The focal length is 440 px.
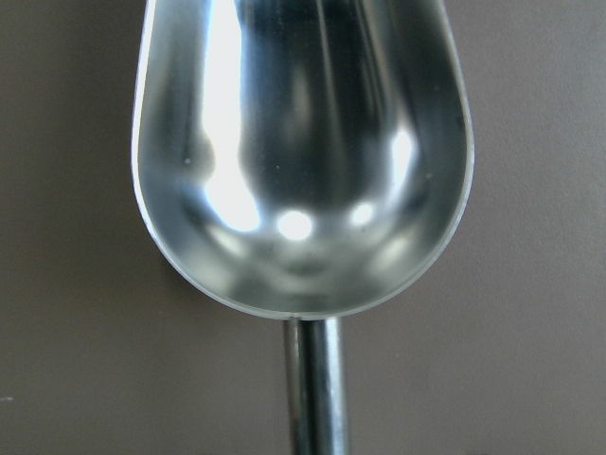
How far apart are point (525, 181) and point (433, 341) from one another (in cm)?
7.4

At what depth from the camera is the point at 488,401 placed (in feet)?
0.61

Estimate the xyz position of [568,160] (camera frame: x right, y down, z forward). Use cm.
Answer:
(10.3, -2.5, 17.0)

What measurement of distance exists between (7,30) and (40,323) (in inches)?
4.46

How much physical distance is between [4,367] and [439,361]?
181 millimetres

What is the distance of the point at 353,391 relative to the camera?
184mm

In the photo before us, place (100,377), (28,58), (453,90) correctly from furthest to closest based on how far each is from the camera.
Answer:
(100,377) → (28,58) → (453,90)

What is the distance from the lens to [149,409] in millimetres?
185

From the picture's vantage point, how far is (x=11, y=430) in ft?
0.61

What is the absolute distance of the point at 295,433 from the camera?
0.535 ft

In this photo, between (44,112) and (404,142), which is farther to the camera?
(44,112)

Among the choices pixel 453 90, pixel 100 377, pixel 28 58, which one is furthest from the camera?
pixel 100 377

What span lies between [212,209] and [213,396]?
0.09m

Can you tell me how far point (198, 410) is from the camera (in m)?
0.18

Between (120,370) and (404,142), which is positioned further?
(120,370)

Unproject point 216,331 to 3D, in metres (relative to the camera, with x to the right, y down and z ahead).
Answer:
(-0.036, 0.043, 0.180)

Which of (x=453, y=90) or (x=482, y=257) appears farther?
(x=482, y=257)

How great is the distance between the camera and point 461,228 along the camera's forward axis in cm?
17.4

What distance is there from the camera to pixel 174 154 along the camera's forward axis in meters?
0.14

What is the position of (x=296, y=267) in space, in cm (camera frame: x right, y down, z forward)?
(-0.2, 1.3, 13.7)

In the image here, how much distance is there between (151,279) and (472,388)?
14.1 cm

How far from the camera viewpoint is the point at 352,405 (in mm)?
185

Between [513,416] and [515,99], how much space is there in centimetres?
13.2
